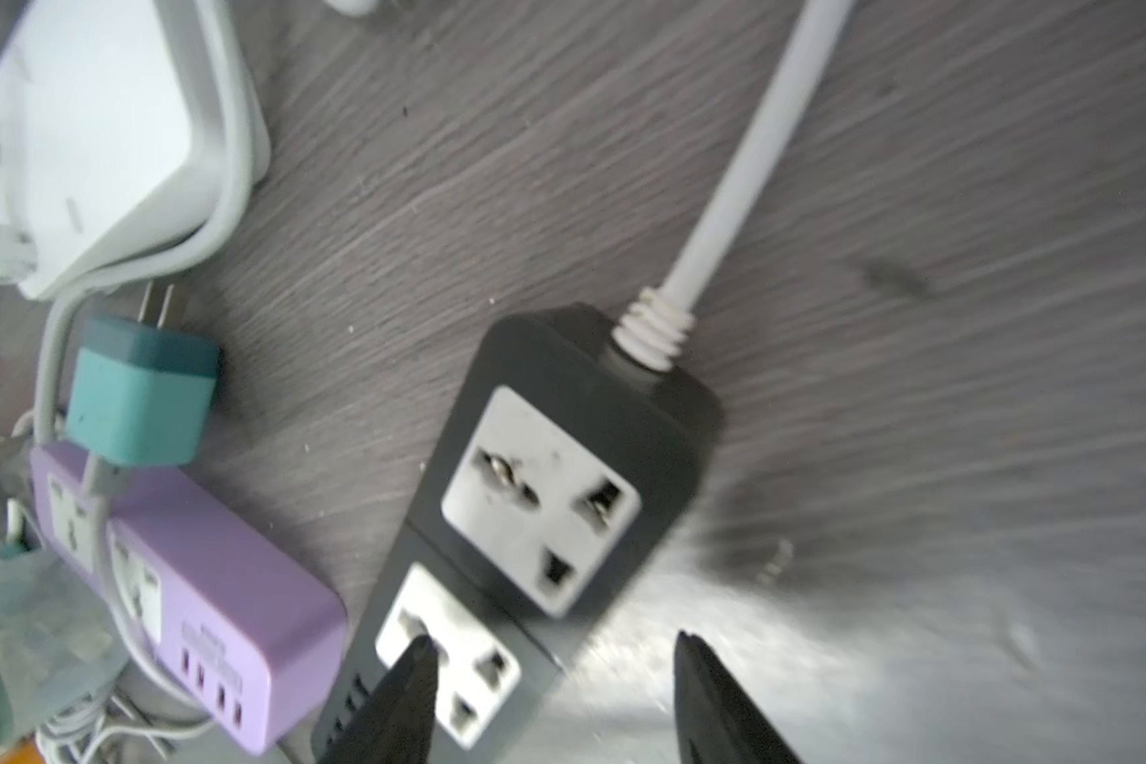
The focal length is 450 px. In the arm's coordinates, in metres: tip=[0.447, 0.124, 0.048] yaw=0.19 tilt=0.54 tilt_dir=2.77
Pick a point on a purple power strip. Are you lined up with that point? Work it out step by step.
Purple power strip: pixel (243, 623)
Going straight down, the gripper lands at: (566, 656)
Gap right in the image ≈ -0.123 m
Gap up in the image ≈ -0.032 m (measured in the arm's xy plane; from this camera angle, the point appears above the landing spot)
Image right, in the arm's axes = (cos(yaw), sin(yaw)) = (cos(0.19), sin(0.19)) = (0.982, 0.189)
Image up, in the arm's axes = (-sin(yaw), cos(yaw)) = (-0.189, 0.982)
Move = gap right * image right + gap up * image up = -0.123 * (0.982, 0.189) + (-0.032) * (-0.189, 0.982) = (-0.115, -0.055) m
Goal = tip + move = (0.447, 0.124) + (-0.115, -0.055) = (0.332, 0.069) m
Length of the move = sqrt((-0.115)^2 + (-0.055)^2) = 0.127 m
Lined up (within 0.02 m)? 0.127 >= 0.02, so no
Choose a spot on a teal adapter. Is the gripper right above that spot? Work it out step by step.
Teal adapter: pixel (146, 369)
Going straight down, the gripper lands at: (566, 656)
Gap right in the image ≈ -0.156 m
Gap up in the image ≈ 0.049 m
Image right, in the arm's axes = (cos(yaw), sin(yaw)) = (cos(0.19), sin(0.19)) = (0.982, 0.189)
Image up, in the arm's axes = (-sin(yaw), cos(yaw)) = (-0.189, 0.982)
Move = gap right * image right + gap up * image up = -0.156 * (0.982, 0.189) + 0.049 * (-0.189, 0.982) = (-0.162, 0.019) m
Goal = tip + move = (0.447, 0.124) + (-0.162, 0.019) = (0.285, 0.143) m
Length of the move = sqrt((-0.162)^2 + 0.019^2) = 0.163 m
Lined up (within 0.02 m)? 0.163 >= 0.02, so no
